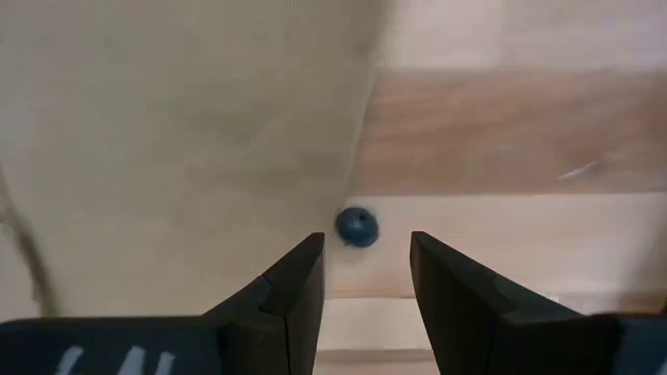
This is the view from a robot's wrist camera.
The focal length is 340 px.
Compared with the tan cloth at 181,103, is the small dark ball on the right or the left in the picture? right
To get to the tan cloth at 181,103, does the small dark ball need to travel up or down in the frame? up
